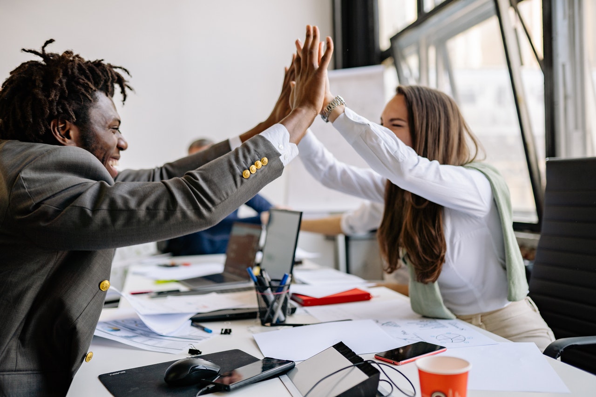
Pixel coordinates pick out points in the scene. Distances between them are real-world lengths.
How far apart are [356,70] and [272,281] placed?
2.64m

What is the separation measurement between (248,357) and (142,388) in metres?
0.23

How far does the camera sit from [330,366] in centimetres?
86

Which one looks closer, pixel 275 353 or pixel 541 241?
pixel 275 353

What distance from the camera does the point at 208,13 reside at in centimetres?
426

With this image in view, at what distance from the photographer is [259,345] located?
3.57 ft

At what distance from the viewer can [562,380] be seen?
2.74 ft

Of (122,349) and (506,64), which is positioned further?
(506,64)

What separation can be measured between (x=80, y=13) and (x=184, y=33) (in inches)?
33.5

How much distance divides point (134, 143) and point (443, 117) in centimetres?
322

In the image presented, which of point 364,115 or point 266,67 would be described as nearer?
point 364,115

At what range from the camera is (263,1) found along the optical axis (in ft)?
14.3

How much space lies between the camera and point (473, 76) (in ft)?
9.95

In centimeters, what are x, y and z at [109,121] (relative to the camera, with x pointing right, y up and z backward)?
(-44, 18, -110)

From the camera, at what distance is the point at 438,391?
675 mm

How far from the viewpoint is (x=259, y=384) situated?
87cm

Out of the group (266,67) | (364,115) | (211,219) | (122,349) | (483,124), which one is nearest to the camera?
(211,219)

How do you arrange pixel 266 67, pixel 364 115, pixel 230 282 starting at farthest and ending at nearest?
pixel 266 67 → pixel 364 115 → pixel 230 282

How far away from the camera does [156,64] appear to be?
163 inches

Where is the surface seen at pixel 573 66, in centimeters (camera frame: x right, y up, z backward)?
(130, 62, -221)

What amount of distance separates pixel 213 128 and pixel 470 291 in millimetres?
3303

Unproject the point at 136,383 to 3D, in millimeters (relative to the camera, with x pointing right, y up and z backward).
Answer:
(-302, -347, -881)

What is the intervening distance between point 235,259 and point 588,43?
1.88 meters
